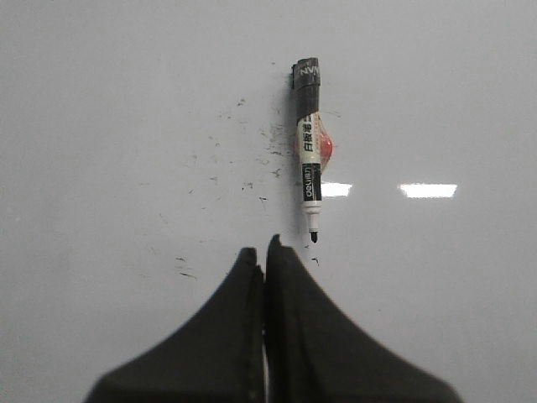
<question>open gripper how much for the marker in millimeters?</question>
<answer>16</answer>
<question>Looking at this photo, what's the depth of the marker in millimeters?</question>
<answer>307</answer>
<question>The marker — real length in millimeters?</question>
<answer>130</answer>
